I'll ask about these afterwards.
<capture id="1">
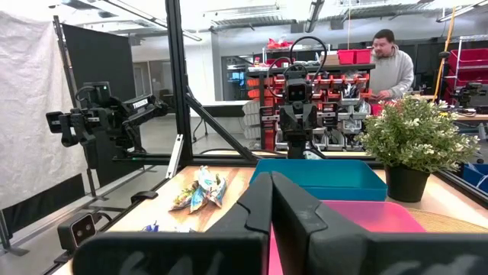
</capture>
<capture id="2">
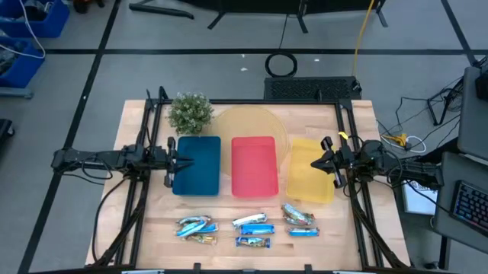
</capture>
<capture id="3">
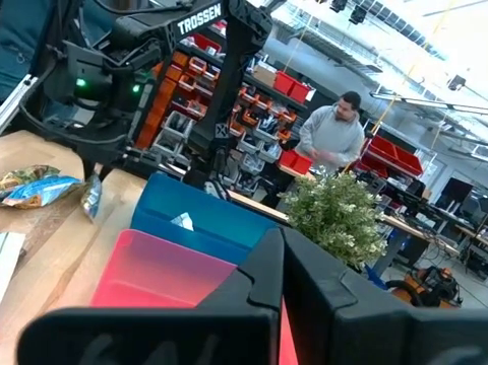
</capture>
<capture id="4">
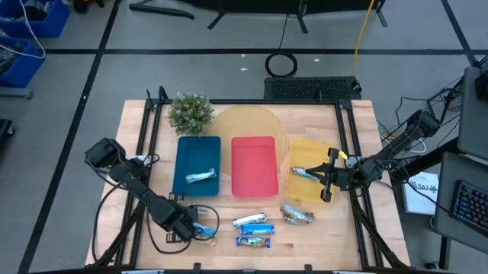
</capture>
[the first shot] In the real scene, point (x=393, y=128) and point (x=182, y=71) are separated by 23.0 inches, point to point.
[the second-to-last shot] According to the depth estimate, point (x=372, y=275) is 109.0 inches from the camera.
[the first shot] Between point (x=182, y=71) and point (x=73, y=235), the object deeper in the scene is point (x=182, y=71).
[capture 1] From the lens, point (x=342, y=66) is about 78.8 inches away.
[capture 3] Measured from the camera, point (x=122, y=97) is 18.4 inches away.
